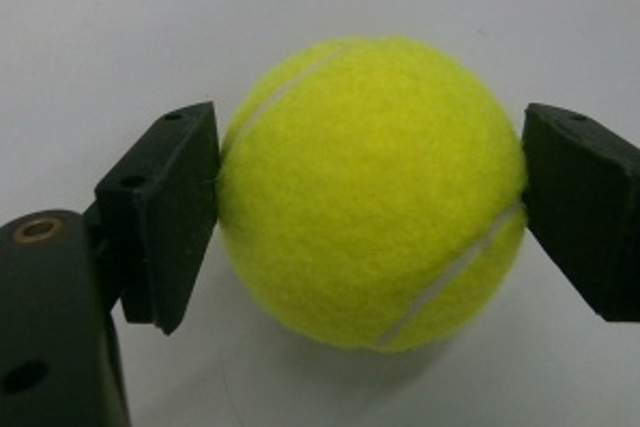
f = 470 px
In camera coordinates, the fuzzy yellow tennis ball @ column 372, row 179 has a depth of 8.5 cm.
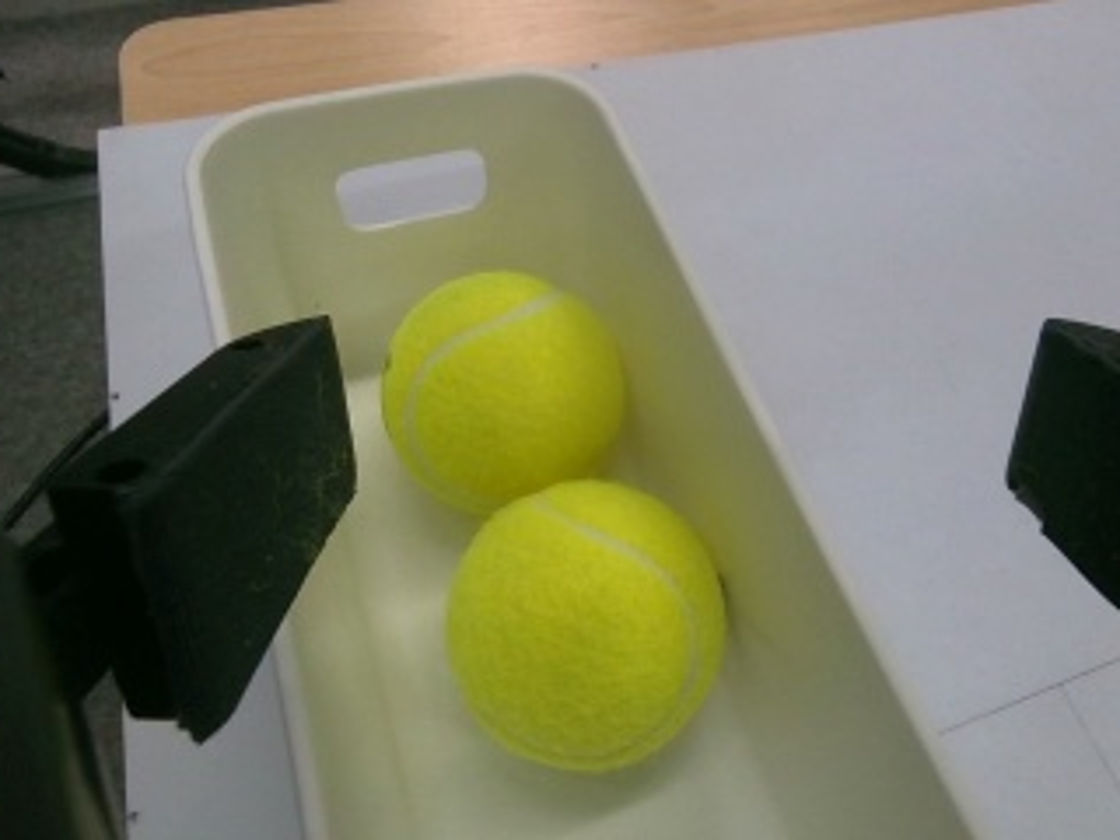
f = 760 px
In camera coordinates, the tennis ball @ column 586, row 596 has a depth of 15.9 cm.
